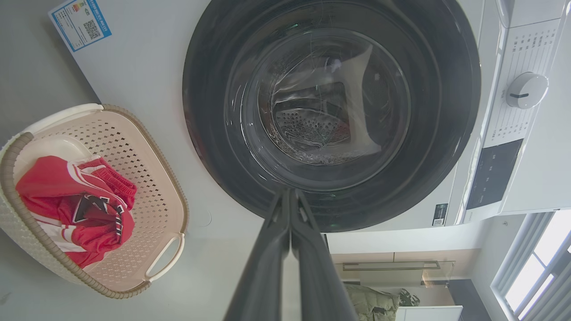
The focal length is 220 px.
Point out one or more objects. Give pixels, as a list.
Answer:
- red clothes (72, 201)
- white washing machine (147, 76)

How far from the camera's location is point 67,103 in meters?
0.365
